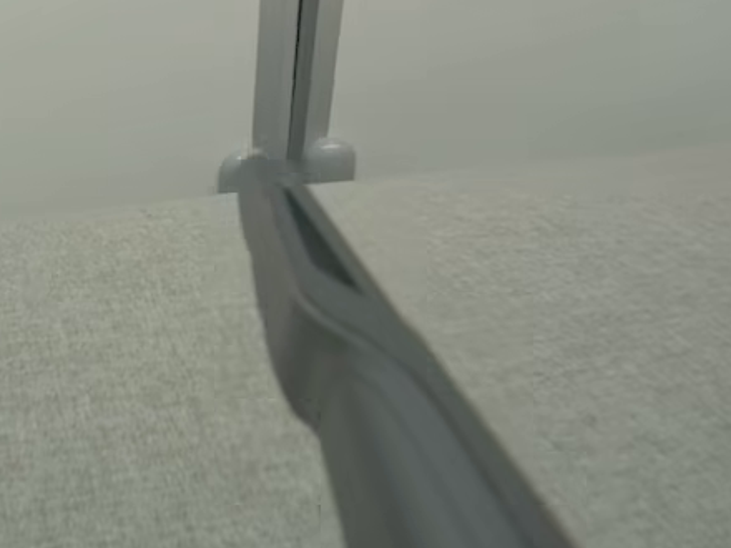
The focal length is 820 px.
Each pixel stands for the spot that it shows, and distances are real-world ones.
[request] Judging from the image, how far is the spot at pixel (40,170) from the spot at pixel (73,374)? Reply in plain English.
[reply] approx 15.1 inches
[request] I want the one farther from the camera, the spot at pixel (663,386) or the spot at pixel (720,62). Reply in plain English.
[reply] The spot at pixel (720,62), it's more distant.
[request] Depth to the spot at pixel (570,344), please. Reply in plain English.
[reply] Maybe 9.8 inches.
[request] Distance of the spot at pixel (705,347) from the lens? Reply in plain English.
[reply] I'd estimate 9.9 inches.
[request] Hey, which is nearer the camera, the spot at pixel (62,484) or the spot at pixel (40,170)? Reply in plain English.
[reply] The spot at pixel (62,484) is the nearer one.
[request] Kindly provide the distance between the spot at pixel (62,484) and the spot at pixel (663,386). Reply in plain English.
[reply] Straight line: 5.8 inches.
